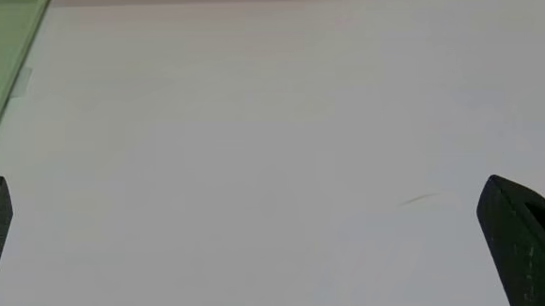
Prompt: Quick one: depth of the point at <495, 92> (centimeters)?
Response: Approx. 35.5 cm.

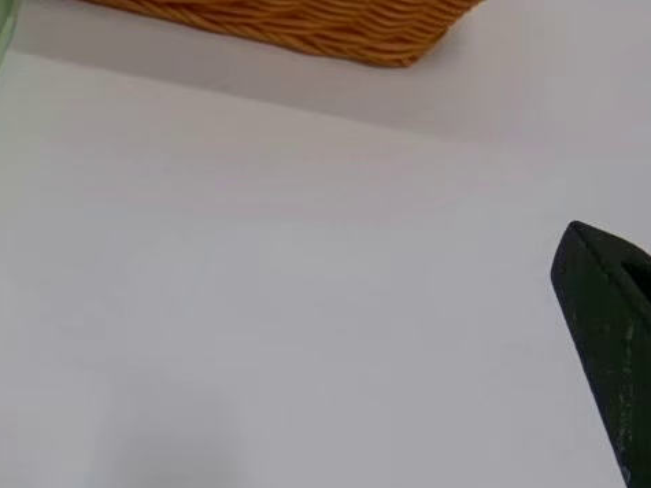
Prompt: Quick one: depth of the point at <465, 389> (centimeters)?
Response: Approx. 30.8 cm.

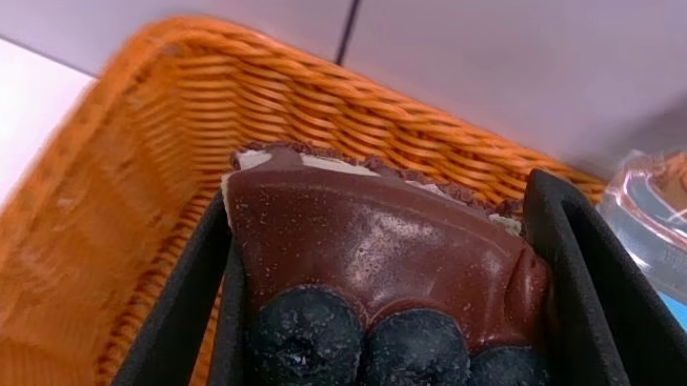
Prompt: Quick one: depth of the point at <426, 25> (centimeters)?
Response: Approx. 25.3 cm.

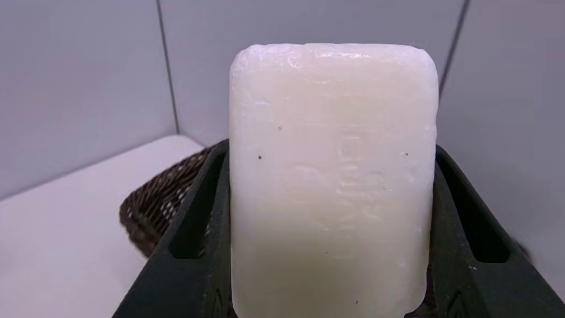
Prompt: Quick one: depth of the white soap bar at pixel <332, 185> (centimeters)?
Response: Approx. 10.4 cm.

